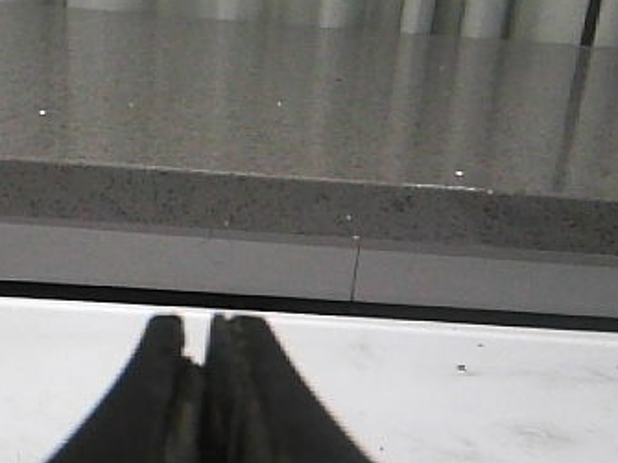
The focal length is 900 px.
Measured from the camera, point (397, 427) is 50.2 centimetres away.
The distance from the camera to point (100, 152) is 57.9 centimetres.
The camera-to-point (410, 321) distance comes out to 62.0 centimetres.
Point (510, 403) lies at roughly 53.9 centimetres from the camera.
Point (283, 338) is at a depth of 57.4 centimetres.
